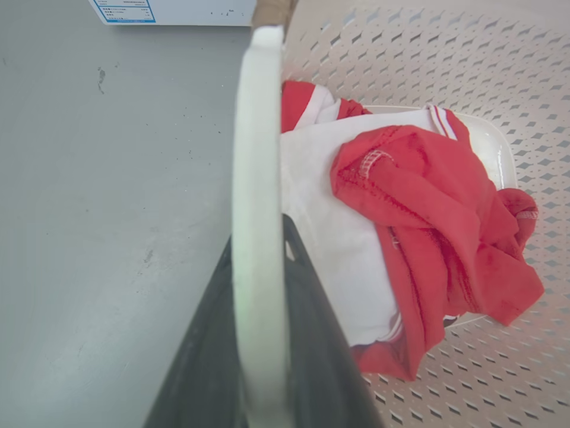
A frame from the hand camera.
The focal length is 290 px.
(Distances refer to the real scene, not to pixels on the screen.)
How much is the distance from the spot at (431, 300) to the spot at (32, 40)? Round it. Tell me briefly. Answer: Roughly 64 centimeters in a straight line.
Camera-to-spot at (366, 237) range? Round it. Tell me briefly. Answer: About 19 centimeters.
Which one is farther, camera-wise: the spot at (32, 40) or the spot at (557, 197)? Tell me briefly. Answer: Looks like the spot at (32, 40).
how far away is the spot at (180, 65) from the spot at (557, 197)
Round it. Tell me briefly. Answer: It's about 51 centimeters.
